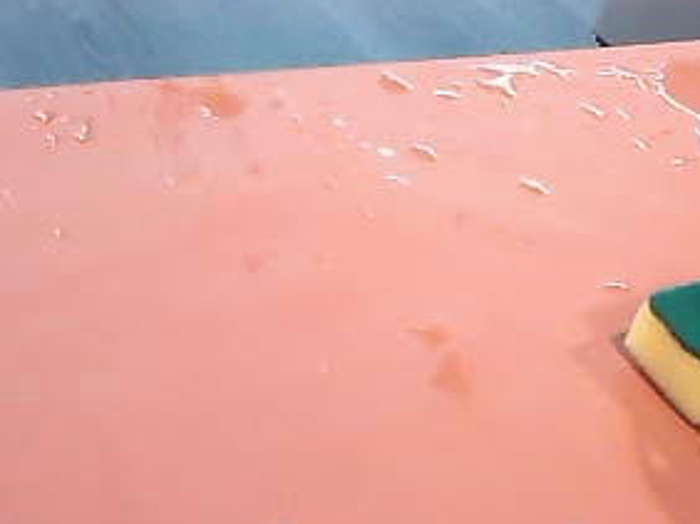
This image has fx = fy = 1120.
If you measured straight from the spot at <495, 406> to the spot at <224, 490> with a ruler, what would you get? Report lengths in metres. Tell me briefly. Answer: Measured point to point, the spot at <495, 406> and the spot at <224, 490> are 0.097 m apart.
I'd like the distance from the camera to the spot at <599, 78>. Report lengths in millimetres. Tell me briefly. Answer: The spot at <599, 78> appears at a camera distance of 605 mm.
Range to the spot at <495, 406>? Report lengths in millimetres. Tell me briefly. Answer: The depth of the spot at <495, 406> is 390 mm.
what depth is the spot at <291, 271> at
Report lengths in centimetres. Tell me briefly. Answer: From the lens, the spot at <291, 271> is about 42.7 cm away.
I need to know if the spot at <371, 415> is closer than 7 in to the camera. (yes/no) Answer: no
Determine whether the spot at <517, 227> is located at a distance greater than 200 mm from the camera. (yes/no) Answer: yes
